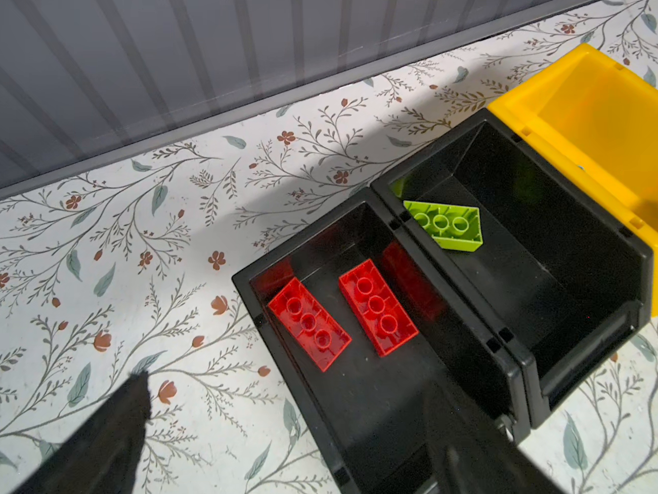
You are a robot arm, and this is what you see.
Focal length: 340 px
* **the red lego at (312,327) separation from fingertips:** 175mm
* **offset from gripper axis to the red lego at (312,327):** 23mm to the right, 114mm down
